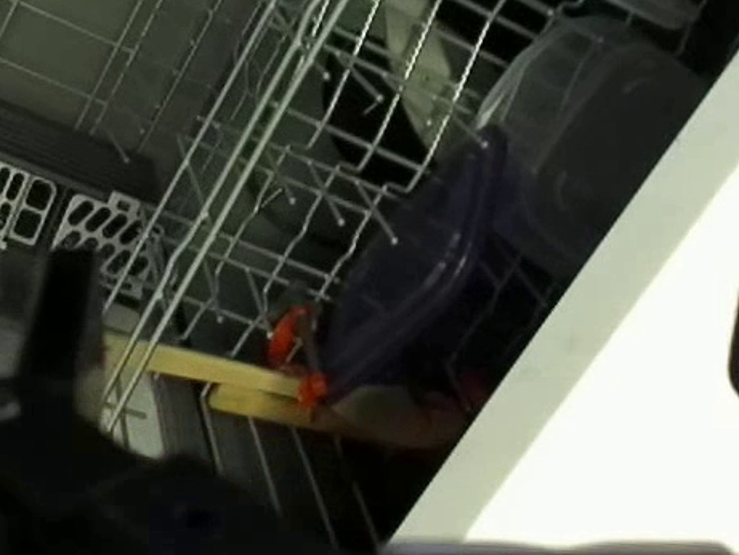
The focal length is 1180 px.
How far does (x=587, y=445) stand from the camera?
1.619 ft

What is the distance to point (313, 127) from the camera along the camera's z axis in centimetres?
82.6

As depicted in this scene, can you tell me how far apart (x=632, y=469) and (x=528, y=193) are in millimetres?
272

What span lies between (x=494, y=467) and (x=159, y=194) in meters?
0.593

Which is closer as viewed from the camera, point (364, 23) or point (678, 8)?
point (678, 8)

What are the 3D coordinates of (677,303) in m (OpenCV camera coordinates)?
(0.118, 0.009, 0.482)

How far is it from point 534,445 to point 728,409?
81mm

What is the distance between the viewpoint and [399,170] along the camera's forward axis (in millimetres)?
844

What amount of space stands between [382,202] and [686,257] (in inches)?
16.08

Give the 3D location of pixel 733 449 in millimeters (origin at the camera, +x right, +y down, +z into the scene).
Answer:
(146, 69, 514)

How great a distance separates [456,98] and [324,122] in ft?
0.328

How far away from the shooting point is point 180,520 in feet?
0.301

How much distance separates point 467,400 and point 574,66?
250 millimetres

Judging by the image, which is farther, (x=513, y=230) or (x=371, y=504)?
(x=371, y=504)

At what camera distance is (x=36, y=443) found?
0.108m

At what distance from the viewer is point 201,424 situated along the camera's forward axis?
90.4 cm

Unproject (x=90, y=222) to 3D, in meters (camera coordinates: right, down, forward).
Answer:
(-0.242, -0.047, 0.997)

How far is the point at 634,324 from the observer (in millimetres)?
477

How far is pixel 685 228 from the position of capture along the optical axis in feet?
1.568

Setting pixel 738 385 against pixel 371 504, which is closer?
pixel 738 385

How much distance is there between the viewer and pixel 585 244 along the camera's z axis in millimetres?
771

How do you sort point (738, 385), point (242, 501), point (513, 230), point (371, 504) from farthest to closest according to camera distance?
point (371, 504)
point (513, 230)
point (738, 385)
point (242, 501)

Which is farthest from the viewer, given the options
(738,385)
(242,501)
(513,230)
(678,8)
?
(513,230)
